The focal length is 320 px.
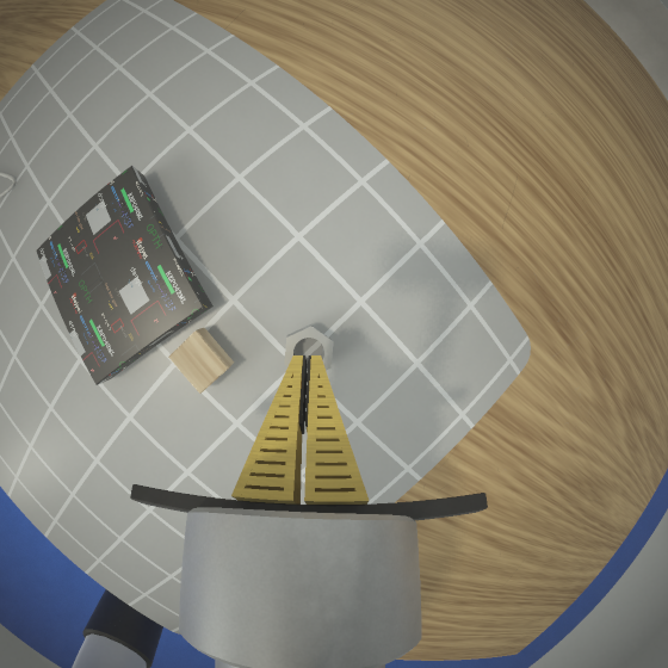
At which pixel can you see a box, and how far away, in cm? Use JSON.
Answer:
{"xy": [119, 277], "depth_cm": 14.9}

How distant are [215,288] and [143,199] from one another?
0.223 feet

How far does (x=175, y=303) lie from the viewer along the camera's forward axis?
0.155m

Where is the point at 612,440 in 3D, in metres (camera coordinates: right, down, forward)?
(0.299, 0.115, 0.239)

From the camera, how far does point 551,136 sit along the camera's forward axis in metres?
0.196

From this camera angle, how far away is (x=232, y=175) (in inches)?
6.72

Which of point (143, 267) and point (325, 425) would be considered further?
point (143, 267)

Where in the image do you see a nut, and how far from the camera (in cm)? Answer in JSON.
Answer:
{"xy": [314, 334], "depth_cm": 17.3}

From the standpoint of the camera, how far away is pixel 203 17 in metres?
0.150

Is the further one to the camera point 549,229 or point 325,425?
point 549,229

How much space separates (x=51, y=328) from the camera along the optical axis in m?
0.162

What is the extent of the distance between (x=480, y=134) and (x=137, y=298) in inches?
9.96

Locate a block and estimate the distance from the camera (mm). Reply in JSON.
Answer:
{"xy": [200, 359], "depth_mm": 162}

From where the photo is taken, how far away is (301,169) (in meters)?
0.176

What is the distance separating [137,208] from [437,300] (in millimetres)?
187

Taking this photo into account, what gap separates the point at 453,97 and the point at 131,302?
259 mm

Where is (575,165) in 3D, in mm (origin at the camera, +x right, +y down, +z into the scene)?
(217, -151, 202)

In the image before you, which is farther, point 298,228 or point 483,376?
point 483,376

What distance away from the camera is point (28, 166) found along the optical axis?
14.4 centimetres

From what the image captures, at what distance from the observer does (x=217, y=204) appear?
0.172 m
